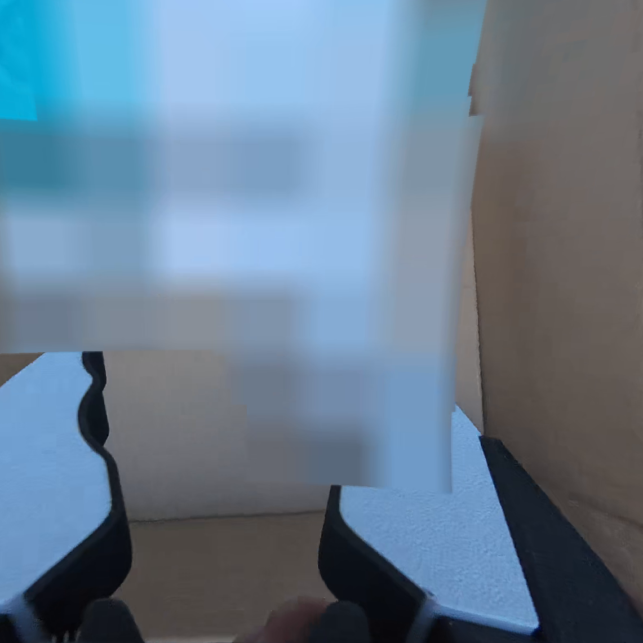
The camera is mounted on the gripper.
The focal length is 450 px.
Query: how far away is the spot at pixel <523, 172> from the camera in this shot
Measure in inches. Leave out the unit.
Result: 13.5
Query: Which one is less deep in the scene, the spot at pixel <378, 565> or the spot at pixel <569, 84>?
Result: spot at pixel <378, 565>
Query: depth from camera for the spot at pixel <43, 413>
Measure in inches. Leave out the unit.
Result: 3.2
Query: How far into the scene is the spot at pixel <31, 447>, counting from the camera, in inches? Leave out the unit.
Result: 2.8
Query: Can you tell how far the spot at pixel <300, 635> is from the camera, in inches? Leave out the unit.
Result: 3.7
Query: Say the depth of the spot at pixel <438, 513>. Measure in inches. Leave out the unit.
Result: 3.0
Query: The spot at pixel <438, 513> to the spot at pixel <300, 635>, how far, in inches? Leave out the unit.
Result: 1.9
